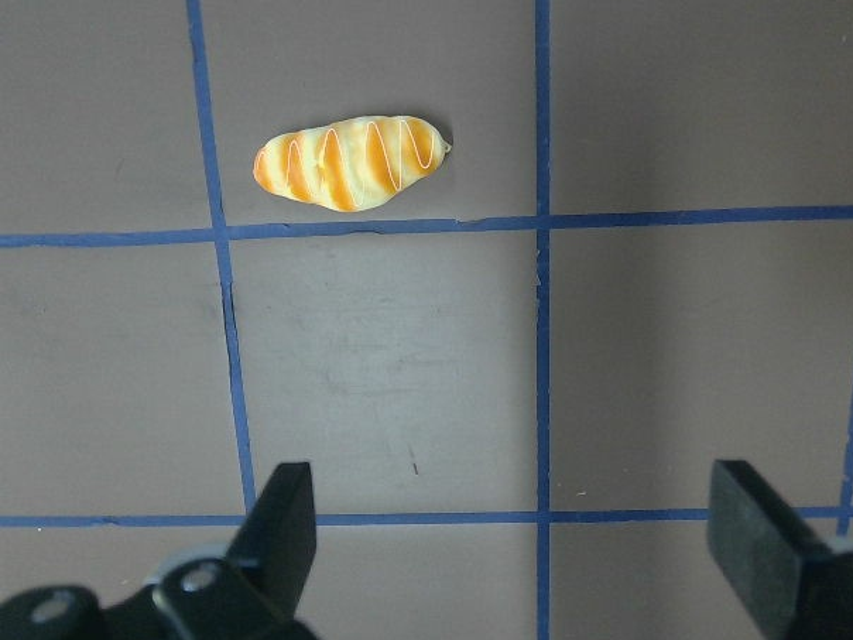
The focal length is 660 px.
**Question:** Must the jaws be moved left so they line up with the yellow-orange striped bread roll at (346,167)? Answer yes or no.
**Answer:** Yes

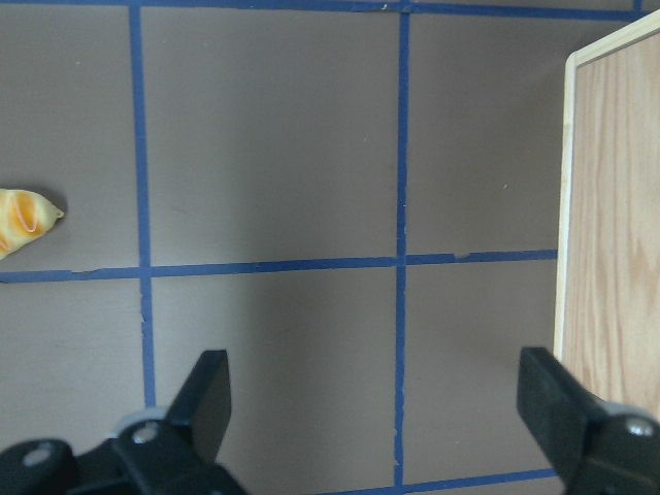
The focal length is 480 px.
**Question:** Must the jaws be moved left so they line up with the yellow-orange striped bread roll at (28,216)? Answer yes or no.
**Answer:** Yes

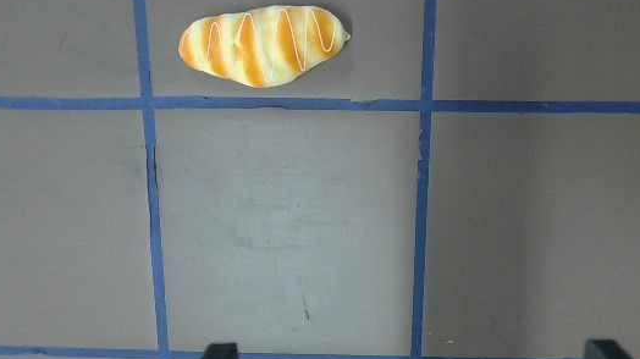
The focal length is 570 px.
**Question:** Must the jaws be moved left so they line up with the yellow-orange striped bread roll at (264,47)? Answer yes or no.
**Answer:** Yes

